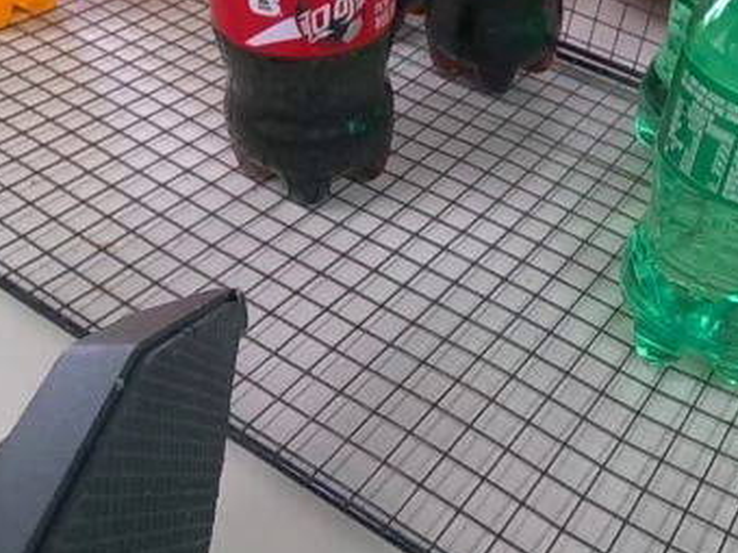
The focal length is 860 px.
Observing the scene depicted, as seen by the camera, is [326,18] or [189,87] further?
[189,87]

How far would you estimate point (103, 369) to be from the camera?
7.8cm

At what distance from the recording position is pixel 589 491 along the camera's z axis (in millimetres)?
237

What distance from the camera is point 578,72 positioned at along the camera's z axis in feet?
1.320

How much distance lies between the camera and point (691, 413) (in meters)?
0.258

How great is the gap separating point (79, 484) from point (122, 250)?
0.792ft

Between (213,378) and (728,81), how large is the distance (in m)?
0.159

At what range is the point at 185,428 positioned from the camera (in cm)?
8.6

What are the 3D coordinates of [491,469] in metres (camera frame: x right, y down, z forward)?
(0.035, 0.054, 0.239)

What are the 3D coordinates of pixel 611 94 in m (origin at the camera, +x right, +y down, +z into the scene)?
(0.113, -0.085, 0.390)

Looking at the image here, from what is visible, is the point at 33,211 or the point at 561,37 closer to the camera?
the point at 33,211

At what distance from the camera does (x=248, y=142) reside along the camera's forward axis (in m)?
0.308

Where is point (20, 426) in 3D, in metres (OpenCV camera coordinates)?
(-0.028, 0.012, 0.073)

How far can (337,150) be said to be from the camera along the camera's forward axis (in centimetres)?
30.6

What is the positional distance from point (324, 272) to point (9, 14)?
0.209 m

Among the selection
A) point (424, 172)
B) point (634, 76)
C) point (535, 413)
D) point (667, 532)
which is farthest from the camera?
point (634, 76)

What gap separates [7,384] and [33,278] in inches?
1.71

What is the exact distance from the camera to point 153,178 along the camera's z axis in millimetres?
328

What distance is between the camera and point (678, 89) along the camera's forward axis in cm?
21.9

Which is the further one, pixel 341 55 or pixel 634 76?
pixel 634 76

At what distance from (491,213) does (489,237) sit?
0.048 ft

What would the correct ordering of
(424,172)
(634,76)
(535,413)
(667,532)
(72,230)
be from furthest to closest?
(634,76) → (424,172) → (72,230) → (535,413) → (667,532)

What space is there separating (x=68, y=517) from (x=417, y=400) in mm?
198
